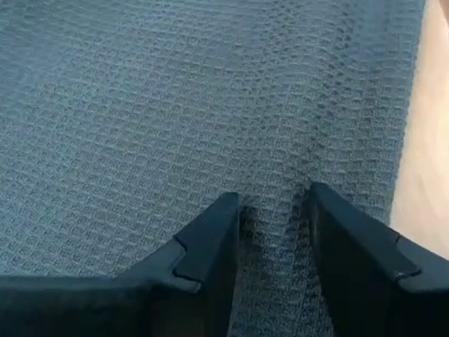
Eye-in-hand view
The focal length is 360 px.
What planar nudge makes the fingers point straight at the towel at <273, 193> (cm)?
0.2 centimeters to the left / 0.5 centimeters up.
